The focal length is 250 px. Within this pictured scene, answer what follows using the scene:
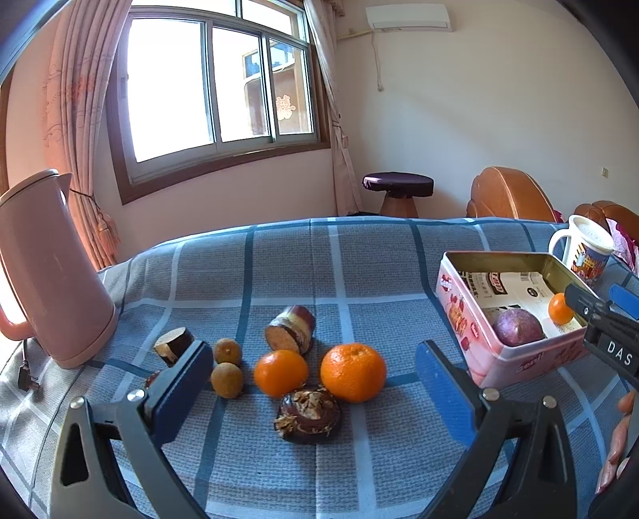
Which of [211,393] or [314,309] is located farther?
[314,309]

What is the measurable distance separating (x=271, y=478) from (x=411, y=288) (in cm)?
24.0

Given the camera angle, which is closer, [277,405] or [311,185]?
[277,405]

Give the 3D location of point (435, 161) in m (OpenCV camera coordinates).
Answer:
(1.190, -1.081, 1.957)

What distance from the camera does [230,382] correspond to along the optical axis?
0.17m

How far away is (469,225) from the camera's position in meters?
0.29

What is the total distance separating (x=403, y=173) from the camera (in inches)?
85.49

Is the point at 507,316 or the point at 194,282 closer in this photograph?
the point at 507,316

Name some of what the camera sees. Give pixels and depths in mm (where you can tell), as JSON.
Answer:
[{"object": "matte pink kettle", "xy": [48, 272]}, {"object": "woven blue plaid cloth", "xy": [360, 272], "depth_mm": 280}, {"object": "smaller smooth orange", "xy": [280, 372], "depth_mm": 162}]

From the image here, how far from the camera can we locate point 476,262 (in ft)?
0.82

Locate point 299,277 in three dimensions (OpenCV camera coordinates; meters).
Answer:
(-0.015, 0.005, 0.279)

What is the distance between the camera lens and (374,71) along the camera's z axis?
172.2cm

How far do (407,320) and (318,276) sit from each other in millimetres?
112

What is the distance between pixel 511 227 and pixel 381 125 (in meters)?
2.25

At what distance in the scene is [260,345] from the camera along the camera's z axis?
0.22 m

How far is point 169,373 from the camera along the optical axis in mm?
77

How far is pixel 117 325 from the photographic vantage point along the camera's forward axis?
0.25 meters

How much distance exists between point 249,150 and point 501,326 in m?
1.55
